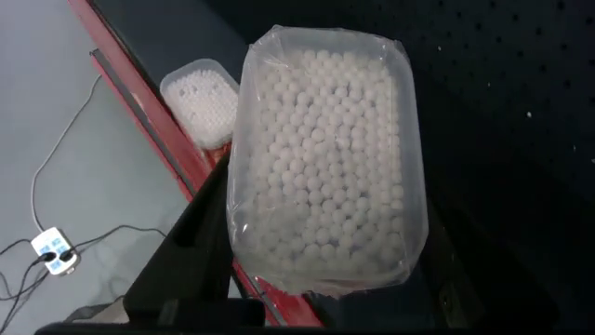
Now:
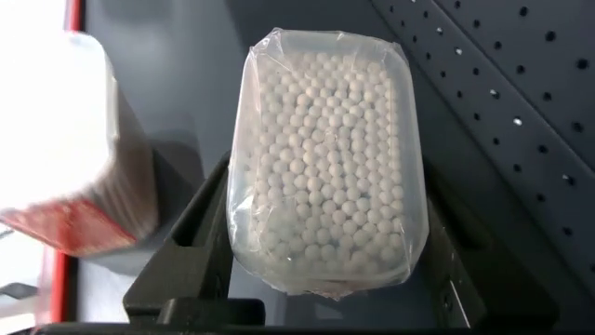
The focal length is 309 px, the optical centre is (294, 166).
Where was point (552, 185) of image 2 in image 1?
[448, 64]
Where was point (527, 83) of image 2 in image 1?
[421, 16]
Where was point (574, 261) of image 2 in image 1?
[467, 98]
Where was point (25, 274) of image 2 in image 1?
hidden
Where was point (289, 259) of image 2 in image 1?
moved
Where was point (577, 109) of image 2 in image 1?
[446, 23]
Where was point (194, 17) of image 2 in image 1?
[204, 32]
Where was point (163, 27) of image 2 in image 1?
[188, 46]
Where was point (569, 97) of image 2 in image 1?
[441, 18]
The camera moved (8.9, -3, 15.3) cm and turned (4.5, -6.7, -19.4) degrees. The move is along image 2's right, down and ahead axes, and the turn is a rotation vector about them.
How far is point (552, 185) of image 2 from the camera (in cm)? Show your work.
In image 1: (448, 64)
Lens distortion: small
Without the rotation = (448, 64) rotated by (-4.5, 6.7, 19.4) degrees = (516, 149)
Disparity in x = 516 - 552 = -36 px
Pixels from centre = 516 - 294 = 222 px
Depth = (focal length × move right - pixels from centre × move ahead) / disparity = (309 × 8.9 - 222 × 15.3) / (-36) = (2750.1 - 3396.6) / (-36) = -646.5 / (-36) = 18.0 cm
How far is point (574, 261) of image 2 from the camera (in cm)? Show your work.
In image 1: (467, 98)
Lens distortion: small
Without the rotation = (467, 98) rotated by (-4.5, 6.7, 19.4) degrees = (526, 190)
Disparity in y = 190 - 261 = -71 px
Pixels from centre = 190 - 166 = 24 px
Depth = (focal length × move down - pixels from centre × move ahead) / disparity = (309 × (-3) - 24 × 15.3) / (-71) = (-927 - 367.2) / (-71) = -1294.2 / (-71) = 18.2 cm
